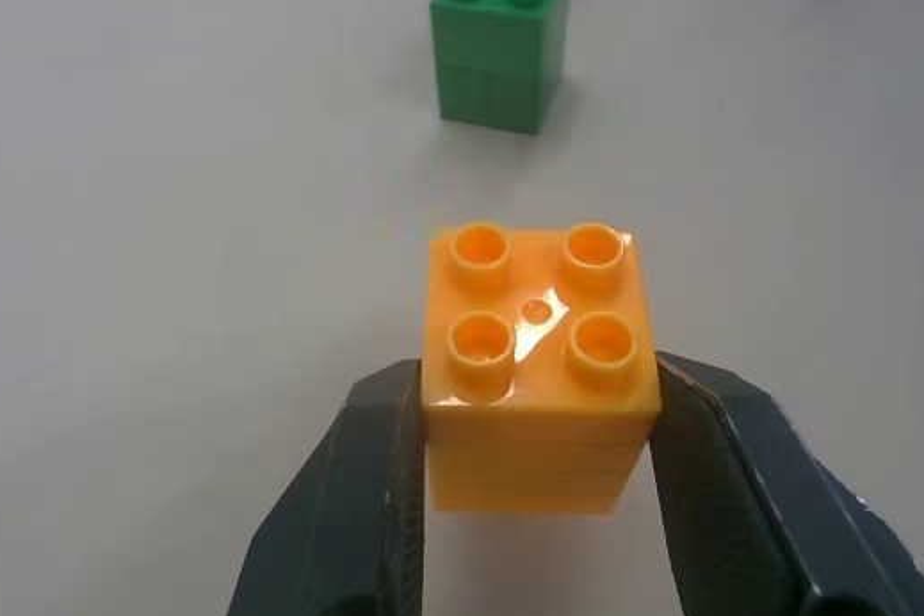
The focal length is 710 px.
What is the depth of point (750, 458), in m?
0.068
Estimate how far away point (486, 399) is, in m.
0.091
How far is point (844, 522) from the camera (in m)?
0.062
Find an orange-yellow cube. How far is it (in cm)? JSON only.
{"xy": [538, 356], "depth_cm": 9.5}
